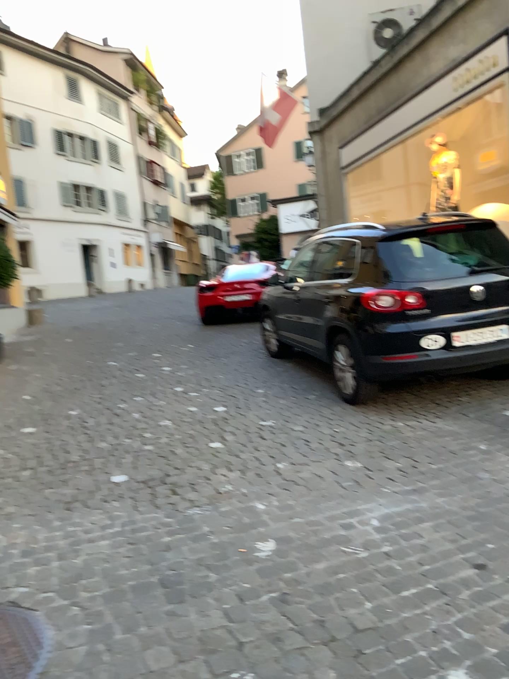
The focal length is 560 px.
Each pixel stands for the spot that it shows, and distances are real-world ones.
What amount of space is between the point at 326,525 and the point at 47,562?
1.37 m

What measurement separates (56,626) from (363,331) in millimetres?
3338

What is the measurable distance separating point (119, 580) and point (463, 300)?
3.53m

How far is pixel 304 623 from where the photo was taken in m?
2.12

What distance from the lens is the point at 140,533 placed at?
114 inches

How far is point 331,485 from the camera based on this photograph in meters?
3.42

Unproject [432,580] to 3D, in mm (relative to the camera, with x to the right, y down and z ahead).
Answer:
(750, 1043, 2367)

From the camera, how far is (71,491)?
352 cm

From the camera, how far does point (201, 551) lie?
2680mm

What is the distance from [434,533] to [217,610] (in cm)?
117

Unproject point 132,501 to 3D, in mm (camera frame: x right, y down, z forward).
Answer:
(-708, 992, 3309)

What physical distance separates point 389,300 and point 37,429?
3.25m

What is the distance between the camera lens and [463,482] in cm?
333

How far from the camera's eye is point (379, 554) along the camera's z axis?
2594 millimetres

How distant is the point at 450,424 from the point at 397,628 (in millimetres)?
2576

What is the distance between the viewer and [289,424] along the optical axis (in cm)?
474

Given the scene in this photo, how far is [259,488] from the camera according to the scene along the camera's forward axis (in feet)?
11.3

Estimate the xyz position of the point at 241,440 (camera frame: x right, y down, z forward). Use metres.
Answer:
(-0.09, 0.84, 4.41)
